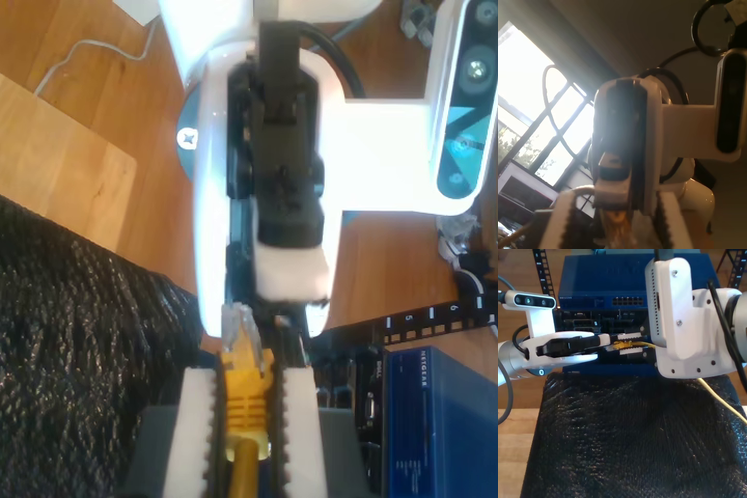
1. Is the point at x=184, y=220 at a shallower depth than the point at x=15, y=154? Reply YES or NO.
NO
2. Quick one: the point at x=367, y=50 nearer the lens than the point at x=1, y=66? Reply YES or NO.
NO
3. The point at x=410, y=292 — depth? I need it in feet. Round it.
9ft, roughly.
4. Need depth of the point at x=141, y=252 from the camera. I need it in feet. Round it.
It's roughly 6ft from the lens.
